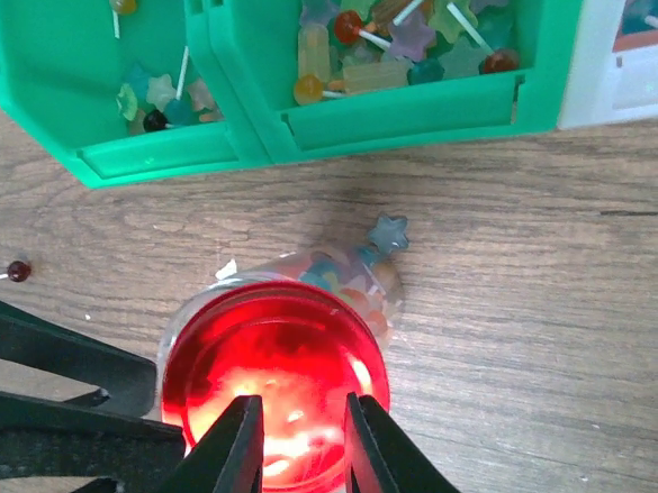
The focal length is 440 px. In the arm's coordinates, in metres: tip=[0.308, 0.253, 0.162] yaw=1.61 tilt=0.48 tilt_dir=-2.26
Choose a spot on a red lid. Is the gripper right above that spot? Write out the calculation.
Red lid: at (284, 341)
Going straight down, the gripper lands at: (330, 387)
Error right in the image ≈ -0.013 m
Error up in the image ≈ 0.012 m
Image right, in the arm's axes = (cos(yaw), sin(yaw)) = (cos(1.61), sin(1.61)) = (-0.039, 0.999)
Image up, in the arm's axes = (-sin(yaw), cos(yaw)) = (-0.999, -0.039)
Move = error right * image right + error up * image up = -0.013 * (-0.039, 0.999) + 0.012 * (-0.999, -0.039) = (-0.011, -0.013) m
Target = tip + move = (0.308, 0.253) + (-0.011, -0.013) = (0.297, 0.240) m
Length of the move = sqrt((-0.011)^2 + (-0.013)^2) = 0.017 m
Lined up (within 0.02 m)? 0.017 < 0.02, so yes
